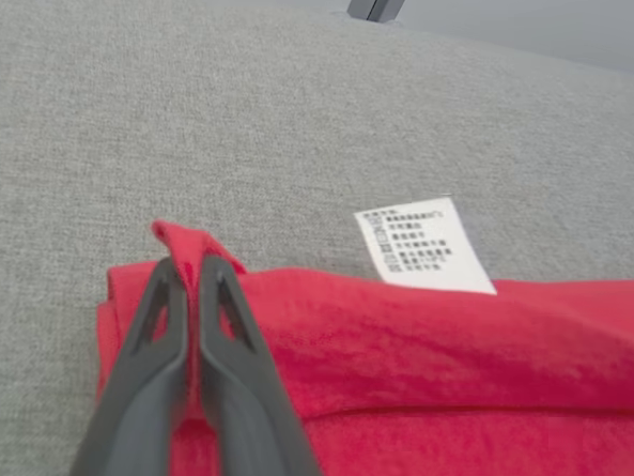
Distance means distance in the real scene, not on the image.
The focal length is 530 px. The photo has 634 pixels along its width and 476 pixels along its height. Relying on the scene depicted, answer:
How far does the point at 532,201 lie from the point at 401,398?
0.420 ft

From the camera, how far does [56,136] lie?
6.75 inches

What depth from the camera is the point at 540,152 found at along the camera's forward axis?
26.7 centimetres

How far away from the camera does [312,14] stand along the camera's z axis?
1.071 feet

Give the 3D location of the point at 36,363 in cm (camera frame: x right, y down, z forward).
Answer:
(-6.9, 3.2, 11.9)

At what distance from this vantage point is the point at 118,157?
0.570 feet

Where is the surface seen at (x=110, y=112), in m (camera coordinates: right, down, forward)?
(-0.079, -0.049, 0.190)

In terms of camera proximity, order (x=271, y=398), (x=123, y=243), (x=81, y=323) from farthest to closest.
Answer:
(x=123, y=243) → (x=81, y=323) → (x=271, y=398)

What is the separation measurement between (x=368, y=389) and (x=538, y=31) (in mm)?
693

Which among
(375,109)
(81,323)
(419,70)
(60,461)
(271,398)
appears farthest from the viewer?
(419,70)

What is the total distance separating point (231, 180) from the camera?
185 millimetres

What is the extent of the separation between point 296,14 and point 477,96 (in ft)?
0.374

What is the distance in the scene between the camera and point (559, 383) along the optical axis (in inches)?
6.12

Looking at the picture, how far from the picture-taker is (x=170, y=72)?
0.222 metres

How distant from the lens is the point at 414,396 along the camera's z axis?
143 millimetres

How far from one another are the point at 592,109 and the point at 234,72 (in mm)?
209

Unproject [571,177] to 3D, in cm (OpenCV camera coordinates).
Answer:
(11.1, -2.7, 26.0)

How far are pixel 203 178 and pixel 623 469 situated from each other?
0.149 metres

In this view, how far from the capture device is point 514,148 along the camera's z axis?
10.34 inches

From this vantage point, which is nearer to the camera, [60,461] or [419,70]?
[60,461]

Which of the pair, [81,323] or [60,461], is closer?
[60,461]

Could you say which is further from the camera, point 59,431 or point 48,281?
point 48,281
